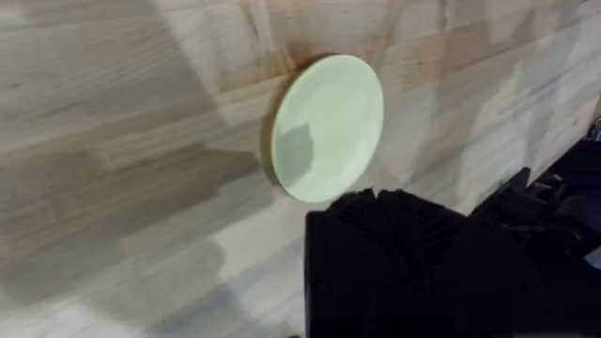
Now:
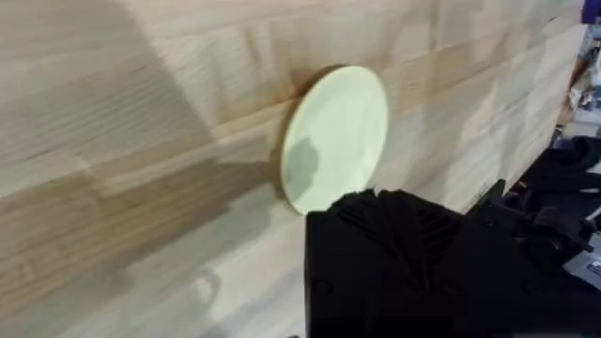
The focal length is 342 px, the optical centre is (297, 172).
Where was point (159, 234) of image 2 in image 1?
[166, 192]
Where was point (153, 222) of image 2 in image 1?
[160, 180]
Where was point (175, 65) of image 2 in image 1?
[177, 36]
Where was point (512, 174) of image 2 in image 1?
[540, 162]
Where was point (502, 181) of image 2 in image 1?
[527, 170]
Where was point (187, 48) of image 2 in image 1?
[188, 20]
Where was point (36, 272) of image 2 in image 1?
[58, 216]
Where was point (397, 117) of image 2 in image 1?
[405, 96]
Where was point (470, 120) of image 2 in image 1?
[488, 103]
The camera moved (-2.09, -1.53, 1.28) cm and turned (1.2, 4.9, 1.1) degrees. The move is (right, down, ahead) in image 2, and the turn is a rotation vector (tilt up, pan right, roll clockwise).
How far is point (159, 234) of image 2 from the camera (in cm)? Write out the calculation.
Same point in image 1: (166, 192)
Lens distortion: small
Without the rotation = (166, 192) rotated by (-1.2, -4.9, -1.1) degrees = (132, 203)
Disparity in y = 203 − 234 = -31 px
Pixels from centre = 203 − 172 = 31 px
Depth = (focal length × move down − pixels from centre × move ahead) / disparity = (342 × (-1.53) − 31 × 1.28) / (-31) = (-523.26 − 39.68) / (-31) = -562.94 / (-31) = 18.2 cm
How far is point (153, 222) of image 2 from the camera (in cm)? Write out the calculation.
Same point in image 1: (160, 180)
Lens distortion: small
Without the rotation = (160, 180) rotated by (-1.2, -4.9, -1.1) degrees = (125, 191)
Disparity in y = 191 − 222 = -31 px
Pixels from centre = 191 − 172 = 19 px
Depth = (focal length × move down − pixels from centre × move ahead) / disparity = (342 × (-1.53) − 19 × 1.28) / (-31) = (-523.26 − 24.32) / (-31) = -547.58 / (-31) = 17.7 cm
